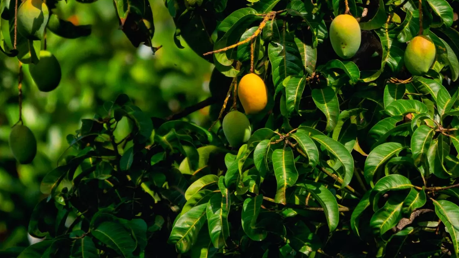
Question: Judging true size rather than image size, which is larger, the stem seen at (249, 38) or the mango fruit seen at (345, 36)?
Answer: The stem.

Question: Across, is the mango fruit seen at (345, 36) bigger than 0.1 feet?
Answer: Yes.

